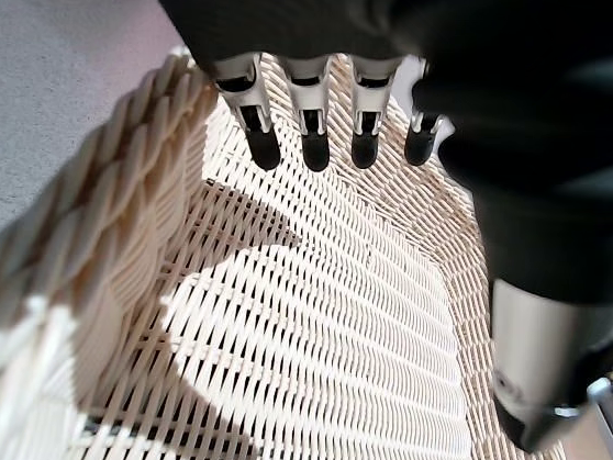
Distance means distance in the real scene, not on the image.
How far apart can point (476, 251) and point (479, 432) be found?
161 millimetres

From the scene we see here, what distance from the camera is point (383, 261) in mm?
273

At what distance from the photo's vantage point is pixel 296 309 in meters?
0.20

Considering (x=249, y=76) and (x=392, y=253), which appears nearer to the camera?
(x=249, y=76)

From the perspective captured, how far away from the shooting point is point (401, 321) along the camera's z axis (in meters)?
0.26

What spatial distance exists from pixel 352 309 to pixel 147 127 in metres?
0.17

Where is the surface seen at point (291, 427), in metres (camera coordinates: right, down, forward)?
(-0.007, 0.098, 0.165)

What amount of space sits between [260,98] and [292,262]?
0.12m

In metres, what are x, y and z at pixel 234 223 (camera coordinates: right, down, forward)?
(-0.039, -0.003, 0.192)

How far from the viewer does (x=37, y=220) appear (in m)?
0.07

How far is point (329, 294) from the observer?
0.723 feet

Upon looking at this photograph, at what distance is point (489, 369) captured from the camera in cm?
27.9

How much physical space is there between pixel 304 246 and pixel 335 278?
0.102ft

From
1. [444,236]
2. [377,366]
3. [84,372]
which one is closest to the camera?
[84,372]

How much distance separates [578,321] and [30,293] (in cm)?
10.0

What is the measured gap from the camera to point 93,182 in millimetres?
83

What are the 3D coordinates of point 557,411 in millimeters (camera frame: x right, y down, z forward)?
(56, 40, 72)

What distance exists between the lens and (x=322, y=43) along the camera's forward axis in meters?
0.08

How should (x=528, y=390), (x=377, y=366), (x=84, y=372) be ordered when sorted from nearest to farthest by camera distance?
(x=528, y=390) → (x=84, y=372) → (x=377, y=366)

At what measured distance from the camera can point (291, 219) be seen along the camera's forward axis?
0.23 meters

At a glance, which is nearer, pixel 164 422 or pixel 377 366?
pixel 164 422

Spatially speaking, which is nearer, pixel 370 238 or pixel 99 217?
pixel 99 217

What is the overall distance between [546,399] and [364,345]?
0.15 meters
